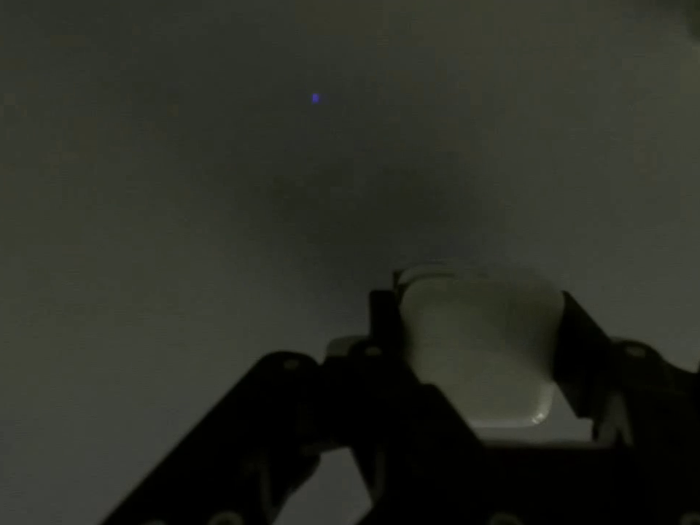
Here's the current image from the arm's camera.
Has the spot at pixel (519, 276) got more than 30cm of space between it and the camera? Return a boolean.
false

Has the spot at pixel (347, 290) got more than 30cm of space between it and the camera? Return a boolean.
false

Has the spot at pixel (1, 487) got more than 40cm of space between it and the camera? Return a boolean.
false

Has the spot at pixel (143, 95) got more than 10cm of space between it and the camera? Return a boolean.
true

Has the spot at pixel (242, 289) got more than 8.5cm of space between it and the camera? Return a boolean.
true

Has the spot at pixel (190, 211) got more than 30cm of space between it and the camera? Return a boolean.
false

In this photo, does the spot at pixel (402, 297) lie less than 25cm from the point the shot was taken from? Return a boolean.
true

